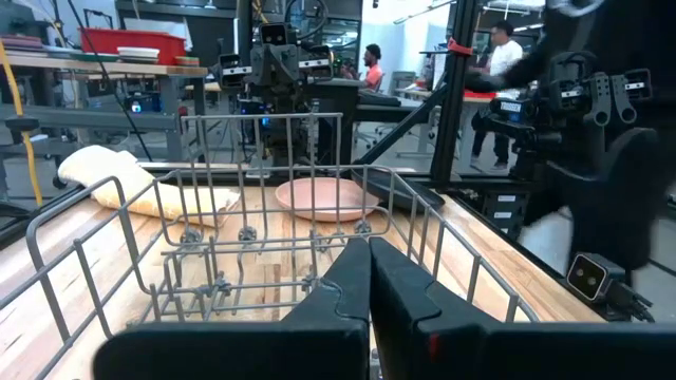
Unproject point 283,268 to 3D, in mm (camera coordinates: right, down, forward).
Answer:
(-77, 100, 461)

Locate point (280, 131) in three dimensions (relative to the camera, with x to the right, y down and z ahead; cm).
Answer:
(-12.2, -12.7, 69.5)

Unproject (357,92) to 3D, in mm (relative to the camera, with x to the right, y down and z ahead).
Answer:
(65, -395, 1333)

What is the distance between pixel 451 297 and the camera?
6.7cm

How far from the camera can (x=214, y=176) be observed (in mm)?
773

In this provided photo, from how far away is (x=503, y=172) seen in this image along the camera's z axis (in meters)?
0.937

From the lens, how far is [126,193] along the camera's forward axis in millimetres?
598

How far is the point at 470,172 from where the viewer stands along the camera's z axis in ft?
2.954

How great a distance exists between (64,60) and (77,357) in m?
2.608

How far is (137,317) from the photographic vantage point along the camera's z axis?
1.148 feet

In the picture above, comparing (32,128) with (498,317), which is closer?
(498,317)

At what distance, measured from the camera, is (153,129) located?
2.408 meters

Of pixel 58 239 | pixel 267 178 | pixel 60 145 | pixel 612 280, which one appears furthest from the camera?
pixel 60 145

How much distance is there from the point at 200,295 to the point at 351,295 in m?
0.355

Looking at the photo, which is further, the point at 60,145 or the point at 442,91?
the point at 60,145

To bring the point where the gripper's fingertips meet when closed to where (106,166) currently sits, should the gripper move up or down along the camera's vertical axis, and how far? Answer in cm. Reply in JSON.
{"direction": "up", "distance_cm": 7.4}

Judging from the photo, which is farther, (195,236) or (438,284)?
(195,236)

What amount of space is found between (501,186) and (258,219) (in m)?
0.626

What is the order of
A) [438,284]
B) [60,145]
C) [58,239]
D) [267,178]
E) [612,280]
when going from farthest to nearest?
1. [60,145]
2. [267,178]
3. [58,239]
4. [612,280]
5. [438,284]

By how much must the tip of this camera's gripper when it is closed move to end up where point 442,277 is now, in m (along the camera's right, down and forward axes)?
(0.125, 0.092, 0.346)

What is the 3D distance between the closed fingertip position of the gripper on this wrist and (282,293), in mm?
325

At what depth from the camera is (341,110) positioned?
1341 millimetres

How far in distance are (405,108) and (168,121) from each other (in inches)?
70.41

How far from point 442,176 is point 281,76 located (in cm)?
48.2

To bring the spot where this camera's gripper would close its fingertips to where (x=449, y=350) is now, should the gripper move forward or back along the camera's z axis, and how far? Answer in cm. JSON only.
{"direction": "back", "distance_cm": 5.9}

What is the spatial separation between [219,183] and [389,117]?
833 millimetres

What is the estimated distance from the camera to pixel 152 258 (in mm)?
465
